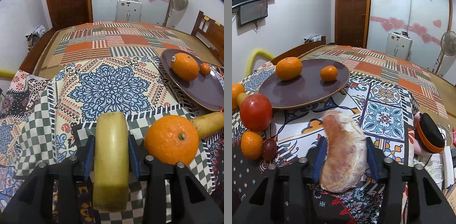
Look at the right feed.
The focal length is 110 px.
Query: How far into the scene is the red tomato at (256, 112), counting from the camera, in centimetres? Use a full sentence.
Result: Along the camera's viewing axis, the red tomato at (256, 112) is 9.0 cm out.
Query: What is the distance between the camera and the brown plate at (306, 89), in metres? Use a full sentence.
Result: The distance between the lens and the brown plate at (306, 89) is 0.188 m.
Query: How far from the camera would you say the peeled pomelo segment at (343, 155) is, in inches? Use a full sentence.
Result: Seen from the camera, the peeled pomelo segment at (343, 155) lies at a depth of 3.6 in.
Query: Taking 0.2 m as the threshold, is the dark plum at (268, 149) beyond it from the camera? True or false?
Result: False
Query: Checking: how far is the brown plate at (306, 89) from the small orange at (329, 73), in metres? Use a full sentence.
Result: A string stretched from the brown plate at (306, 89) to the small orange at (329, 73) would measure 0.052 m.
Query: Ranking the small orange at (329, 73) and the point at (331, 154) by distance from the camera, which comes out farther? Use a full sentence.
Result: Of the small orange at (329, 73) and the point at (331, 154), the camera is farther from the small orange at (329, 73).
